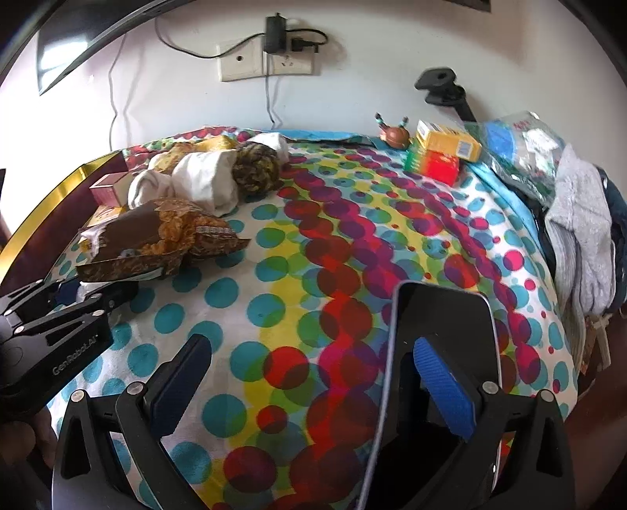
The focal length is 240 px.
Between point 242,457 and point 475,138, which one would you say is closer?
point 242,457

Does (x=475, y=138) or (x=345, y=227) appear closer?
(x=345, y=227)

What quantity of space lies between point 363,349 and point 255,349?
60mm

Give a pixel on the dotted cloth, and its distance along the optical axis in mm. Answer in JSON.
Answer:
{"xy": [274, 314], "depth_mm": 143}

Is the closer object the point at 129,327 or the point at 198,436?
the point at 198,436

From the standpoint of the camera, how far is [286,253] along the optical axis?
0.585 feet

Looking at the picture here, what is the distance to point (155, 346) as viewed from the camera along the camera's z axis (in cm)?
12.3

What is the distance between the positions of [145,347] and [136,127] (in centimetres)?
53.1

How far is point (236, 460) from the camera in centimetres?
8.4

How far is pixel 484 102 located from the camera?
299 millimetres

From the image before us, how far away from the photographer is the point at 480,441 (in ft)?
0.13

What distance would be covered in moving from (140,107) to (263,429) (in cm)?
60.0

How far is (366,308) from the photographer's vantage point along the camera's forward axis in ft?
0.48

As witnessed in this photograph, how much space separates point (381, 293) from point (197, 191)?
0.17 metres

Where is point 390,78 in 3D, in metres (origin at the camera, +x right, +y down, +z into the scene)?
(0.136, -0.330, 0.314)

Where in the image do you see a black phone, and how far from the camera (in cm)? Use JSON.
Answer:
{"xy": [443, 314], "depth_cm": 12.7}

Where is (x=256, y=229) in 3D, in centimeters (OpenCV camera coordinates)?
(-4.7, -3.0, 19.7)

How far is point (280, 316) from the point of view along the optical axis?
5.60 inches

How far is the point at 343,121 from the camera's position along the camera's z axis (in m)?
0.39
